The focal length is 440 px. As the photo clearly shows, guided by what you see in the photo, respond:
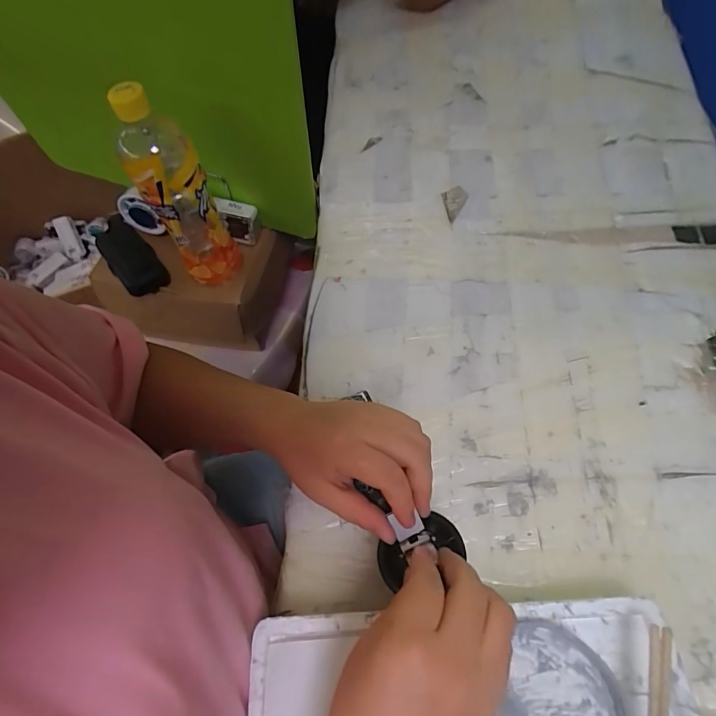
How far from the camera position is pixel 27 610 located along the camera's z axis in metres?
0.17

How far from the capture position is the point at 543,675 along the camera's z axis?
28.0 cm

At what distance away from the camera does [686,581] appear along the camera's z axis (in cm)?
32.0

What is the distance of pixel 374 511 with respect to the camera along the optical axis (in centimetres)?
29.5

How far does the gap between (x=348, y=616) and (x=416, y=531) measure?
75 millimetres

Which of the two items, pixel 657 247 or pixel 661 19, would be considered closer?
pixel 657 247

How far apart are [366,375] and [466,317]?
0.371 ft

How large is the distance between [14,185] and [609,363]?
51.77 inches

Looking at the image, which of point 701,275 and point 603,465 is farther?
point 701,275

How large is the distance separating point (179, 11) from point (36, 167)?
1.02 meters

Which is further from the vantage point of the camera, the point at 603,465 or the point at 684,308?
the point at 684,308

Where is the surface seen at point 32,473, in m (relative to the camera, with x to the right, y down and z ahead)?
(-0.147, 0.052, 0.197)

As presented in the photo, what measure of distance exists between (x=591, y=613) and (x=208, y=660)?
0.797ft

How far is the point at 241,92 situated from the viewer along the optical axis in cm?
32.5

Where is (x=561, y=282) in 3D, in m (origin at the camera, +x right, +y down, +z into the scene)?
(0.202, -0.076, 0.434)

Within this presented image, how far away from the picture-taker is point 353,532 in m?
0.35

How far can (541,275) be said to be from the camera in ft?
1.45

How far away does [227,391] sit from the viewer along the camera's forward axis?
0.36 m

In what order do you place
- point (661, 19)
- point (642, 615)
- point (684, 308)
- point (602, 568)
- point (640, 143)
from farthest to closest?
point (661, 19) > point (640, 143) > point (684, 308) > point (602, 568) > point (642, 615)

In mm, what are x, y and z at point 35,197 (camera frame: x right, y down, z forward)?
(-792, -394, 1071)

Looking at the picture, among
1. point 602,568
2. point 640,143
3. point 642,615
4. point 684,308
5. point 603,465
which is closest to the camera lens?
point 642,615

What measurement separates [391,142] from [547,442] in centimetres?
38.5

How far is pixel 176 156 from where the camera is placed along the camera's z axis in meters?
0.41
